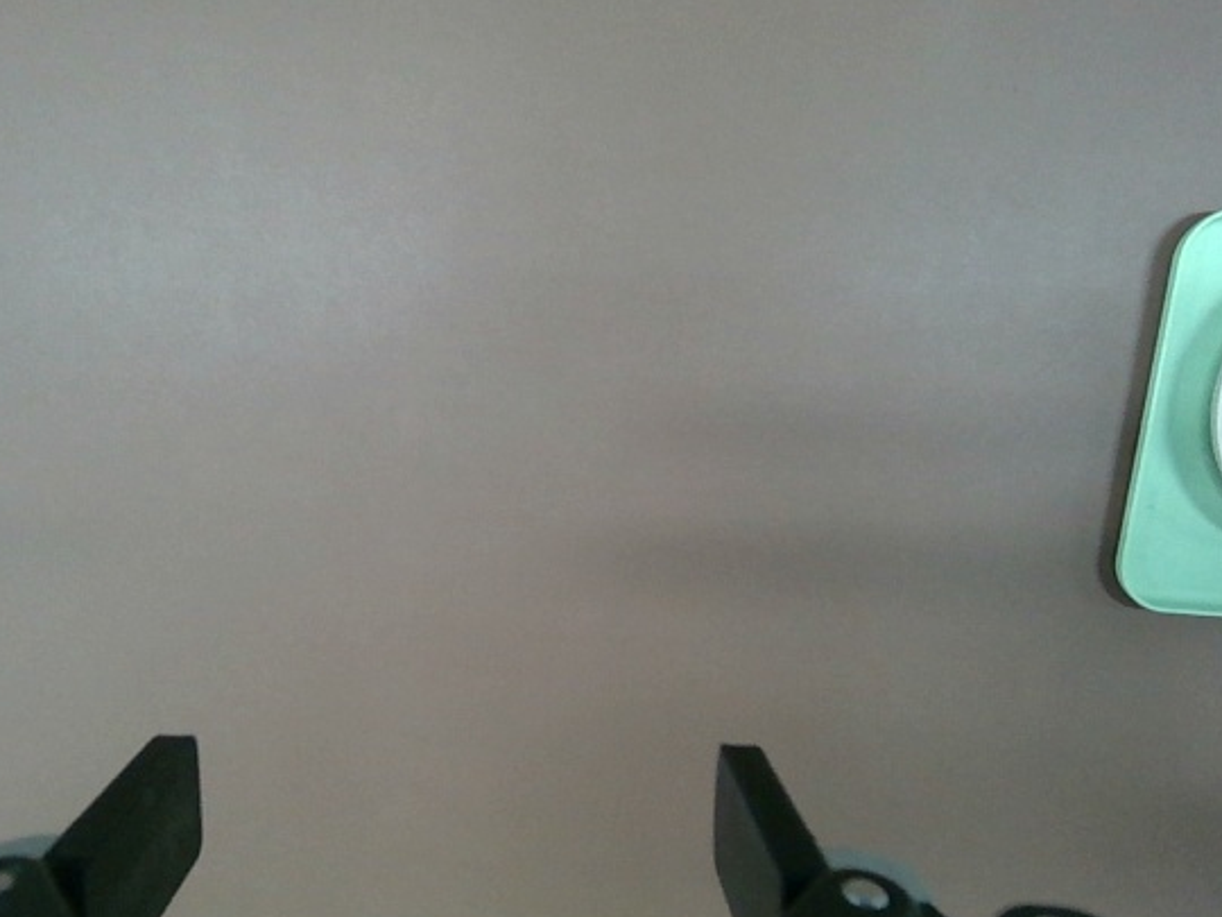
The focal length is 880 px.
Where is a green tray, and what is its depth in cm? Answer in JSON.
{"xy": [1173, 564], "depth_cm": 58.8}
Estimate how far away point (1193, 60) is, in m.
0.547
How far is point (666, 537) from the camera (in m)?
0.595
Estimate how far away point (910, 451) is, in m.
0.584
